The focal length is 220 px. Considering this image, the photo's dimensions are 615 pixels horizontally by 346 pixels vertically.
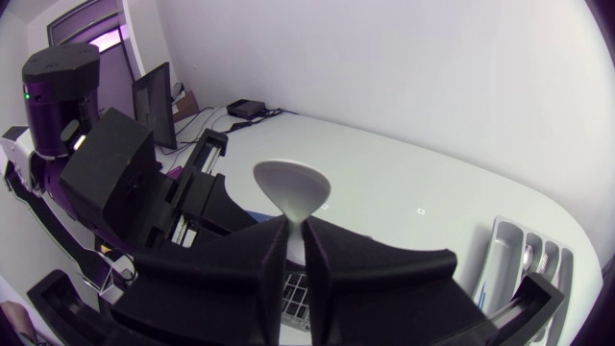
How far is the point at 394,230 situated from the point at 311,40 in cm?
70.4

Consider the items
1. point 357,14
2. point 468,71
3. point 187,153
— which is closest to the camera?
point 468,71

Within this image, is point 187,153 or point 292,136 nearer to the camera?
point 292,136

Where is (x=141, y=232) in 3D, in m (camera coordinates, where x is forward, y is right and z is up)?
(0.089, -0.083, -0.037)

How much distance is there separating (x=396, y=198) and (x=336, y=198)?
0.15 metres

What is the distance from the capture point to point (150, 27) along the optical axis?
1.81 meters

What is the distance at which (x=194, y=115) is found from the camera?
138.3 centimetres

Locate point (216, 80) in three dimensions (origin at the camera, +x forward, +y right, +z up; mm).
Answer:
(1489, -618, 618)

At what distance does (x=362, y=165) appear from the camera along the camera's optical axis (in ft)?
2.04

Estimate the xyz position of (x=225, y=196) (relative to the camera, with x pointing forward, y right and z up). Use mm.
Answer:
(123, -43, -20)

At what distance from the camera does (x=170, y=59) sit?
214.4 cm

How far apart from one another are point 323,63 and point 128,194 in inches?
31.99

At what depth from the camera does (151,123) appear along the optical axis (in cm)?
93.5

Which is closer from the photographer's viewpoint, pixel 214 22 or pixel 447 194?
pixel 447 194

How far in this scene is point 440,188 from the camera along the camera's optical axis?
1.569 feet

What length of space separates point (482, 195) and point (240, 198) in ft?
2.21

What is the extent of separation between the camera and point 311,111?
958 millimetres

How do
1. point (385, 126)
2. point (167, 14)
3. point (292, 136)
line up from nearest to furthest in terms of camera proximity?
point (385, 126), point (292, 136), point (167, 14)

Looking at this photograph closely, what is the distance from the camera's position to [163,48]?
6.678 ft

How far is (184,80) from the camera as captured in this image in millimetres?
2053

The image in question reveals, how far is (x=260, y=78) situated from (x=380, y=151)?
2.477ft

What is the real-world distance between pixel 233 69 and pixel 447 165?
1256 millimetres

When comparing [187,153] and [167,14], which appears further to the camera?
[167,14]
